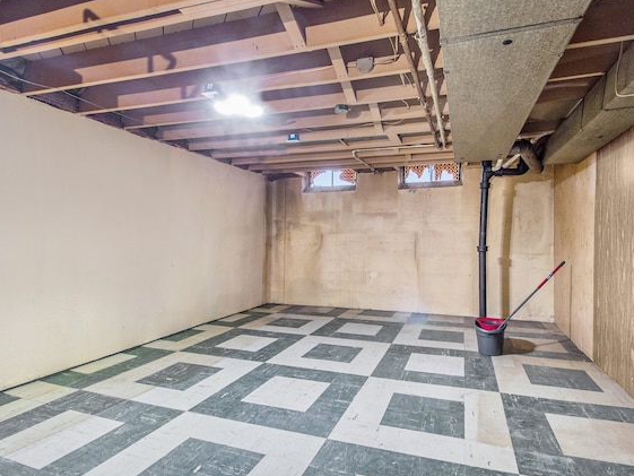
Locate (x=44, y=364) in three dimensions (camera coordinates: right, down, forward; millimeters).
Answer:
(-2362, 1102, 3134)

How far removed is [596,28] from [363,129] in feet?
7.13

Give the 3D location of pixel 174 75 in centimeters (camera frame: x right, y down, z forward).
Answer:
(-118, -136, 295)

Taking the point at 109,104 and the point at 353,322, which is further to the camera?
the point at 353,322

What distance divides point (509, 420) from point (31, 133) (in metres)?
4.32

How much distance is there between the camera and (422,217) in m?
5.60

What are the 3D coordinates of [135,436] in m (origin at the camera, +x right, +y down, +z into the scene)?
(-1.10, 1.21, 2.17)

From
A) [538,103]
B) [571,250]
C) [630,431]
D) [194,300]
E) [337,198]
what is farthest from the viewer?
[337,198]

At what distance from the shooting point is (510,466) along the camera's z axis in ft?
5.97

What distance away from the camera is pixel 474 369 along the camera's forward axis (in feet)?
10.5

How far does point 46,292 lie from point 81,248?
478 millimetres

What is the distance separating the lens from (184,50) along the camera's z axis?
241 centimetres

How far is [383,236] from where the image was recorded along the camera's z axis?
584 centimetres

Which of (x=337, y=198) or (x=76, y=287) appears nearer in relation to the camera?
(x=76, y=287)

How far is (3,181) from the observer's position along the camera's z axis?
285cm

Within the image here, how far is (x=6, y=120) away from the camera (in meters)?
2.87

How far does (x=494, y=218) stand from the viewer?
5.16 metres

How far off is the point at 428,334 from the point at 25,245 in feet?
14.0

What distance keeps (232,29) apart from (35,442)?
2.80 metres

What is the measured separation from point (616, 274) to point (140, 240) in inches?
185

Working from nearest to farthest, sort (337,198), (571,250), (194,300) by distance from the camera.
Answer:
(571,250) < (194,300) < (337,198)

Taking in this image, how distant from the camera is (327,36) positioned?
2.07 metres
